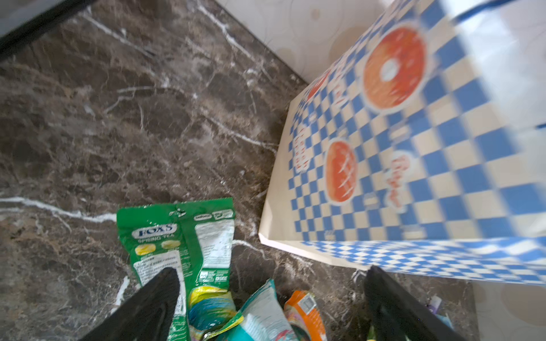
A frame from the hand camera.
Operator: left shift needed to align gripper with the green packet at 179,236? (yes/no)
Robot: Yes.
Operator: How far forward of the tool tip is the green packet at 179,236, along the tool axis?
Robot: About 9.6 cm.
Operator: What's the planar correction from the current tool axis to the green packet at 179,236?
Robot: 10.1 cm left, 6.9 cm down.
